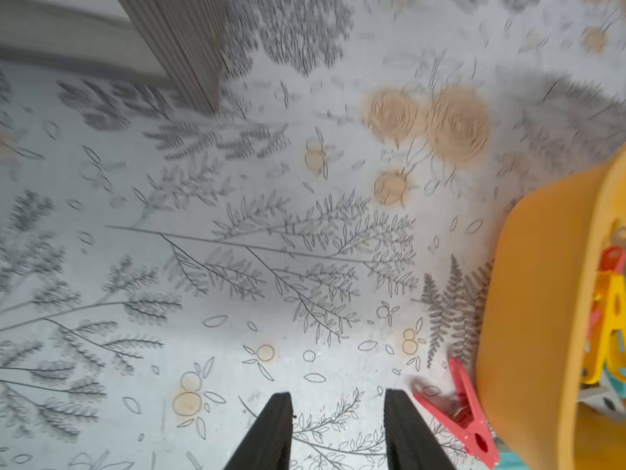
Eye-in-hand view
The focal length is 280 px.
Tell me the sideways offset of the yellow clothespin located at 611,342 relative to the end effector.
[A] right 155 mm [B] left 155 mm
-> A
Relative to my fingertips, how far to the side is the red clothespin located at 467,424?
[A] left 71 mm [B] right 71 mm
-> B
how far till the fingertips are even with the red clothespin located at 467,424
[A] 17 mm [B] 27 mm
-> B
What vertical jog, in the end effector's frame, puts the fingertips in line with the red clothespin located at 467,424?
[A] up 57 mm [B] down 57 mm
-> B
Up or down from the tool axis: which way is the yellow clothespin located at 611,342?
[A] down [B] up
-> A
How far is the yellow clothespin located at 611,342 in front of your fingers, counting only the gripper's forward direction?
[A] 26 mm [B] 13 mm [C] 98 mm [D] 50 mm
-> D
